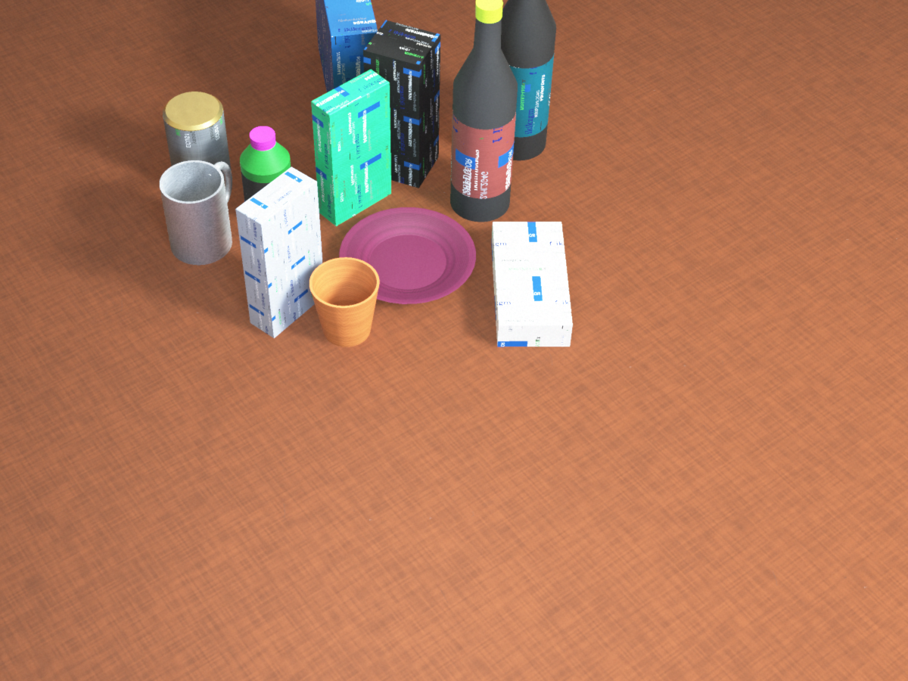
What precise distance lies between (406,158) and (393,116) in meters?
0.065

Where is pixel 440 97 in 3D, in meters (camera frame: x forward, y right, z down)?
(1.942, -0.018, -0.332)

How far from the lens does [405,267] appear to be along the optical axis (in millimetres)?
1719

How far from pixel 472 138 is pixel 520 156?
0.184 meters

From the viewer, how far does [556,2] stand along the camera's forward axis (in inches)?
82.45

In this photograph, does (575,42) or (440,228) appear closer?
(440,228)

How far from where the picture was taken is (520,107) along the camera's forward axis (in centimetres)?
179.2

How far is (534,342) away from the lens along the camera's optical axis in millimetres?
1638

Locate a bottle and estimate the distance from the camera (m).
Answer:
[483, 123], 1.662 m

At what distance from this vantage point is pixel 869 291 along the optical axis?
171.4 centimetres

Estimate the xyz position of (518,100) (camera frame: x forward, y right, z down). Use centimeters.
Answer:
(178.4, 8.1, -30.3)

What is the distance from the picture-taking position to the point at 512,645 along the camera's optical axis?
4.545 ft

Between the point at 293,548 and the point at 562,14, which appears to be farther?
the point at 562,14

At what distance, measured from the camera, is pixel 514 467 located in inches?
60.19

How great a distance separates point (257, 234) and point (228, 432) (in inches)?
8.62

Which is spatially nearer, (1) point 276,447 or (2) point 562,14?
(1) point 276,447

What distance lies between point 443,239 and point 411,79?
0.198 m

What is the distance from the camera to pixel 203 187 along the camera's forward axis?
1722 millimetres
